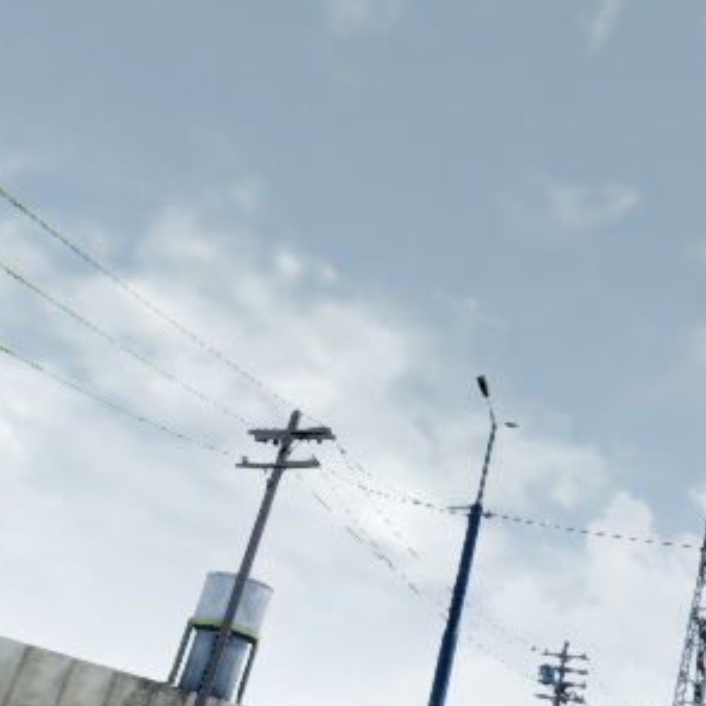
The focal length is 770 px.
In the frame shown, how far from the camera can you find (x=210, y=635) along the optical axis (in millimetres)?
47048

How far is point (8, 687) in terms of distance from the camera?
17007 mm

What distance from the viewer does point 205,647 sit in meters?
46.7

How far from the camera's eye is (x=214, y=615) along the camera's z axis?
4717 cm
